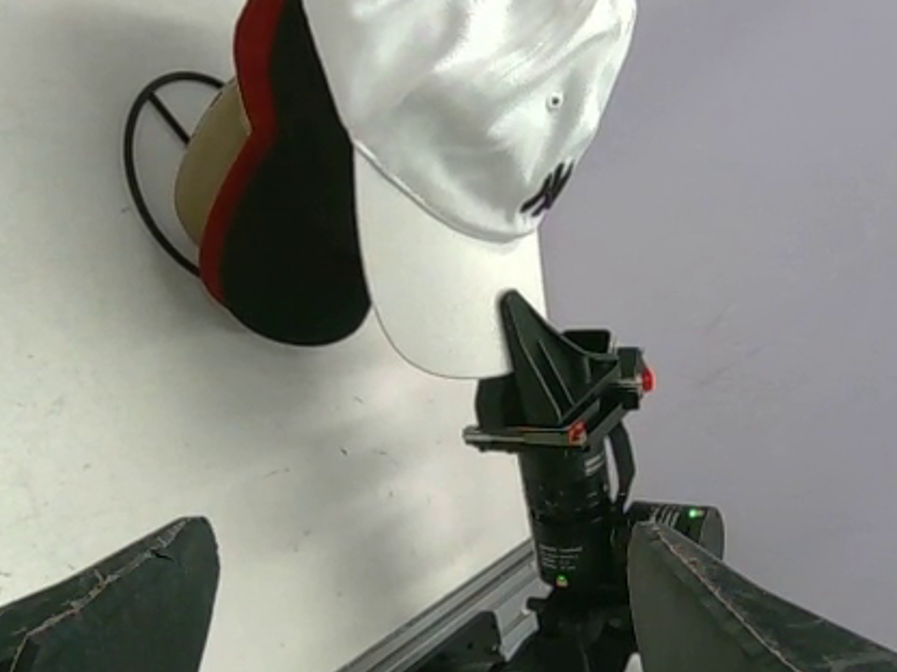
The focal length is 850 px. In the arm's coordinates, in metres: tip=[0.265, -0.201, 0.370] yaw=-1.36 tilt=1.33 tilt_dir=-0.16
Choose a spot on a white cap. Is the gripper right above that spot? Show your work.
White cap: pixel (468, 37)
Going straight down, the gripper lands: left of the image
Offset right in the image: about 0.157 m
Offset up in the image: about 0.259 m
Image right, in the arm's axes = (cos(yaw), sin(yaw)) = (cos(-1.36), sin(-1.36)) = (0.209, -0.978)
Image up, in the arm's axes = (-sin(yaw), cos(yaw)) = (0.978, 0.209)
Move = offset right * image right + offset up * image up = 0.157 * (0.209, -0.978) + 0.259 * (0.978, 0.209) = (0.286, -0.099) m
Goal = tip + move = (0.265, -0.201) + (0.286, -0.099) = (0.551, -0.300) m
Length of the move = sqrt(0.286^2 + (-0.099)^2) = 0.303 m
Lined up (within 0.02 m)? 0.303 >= 0.02, so no
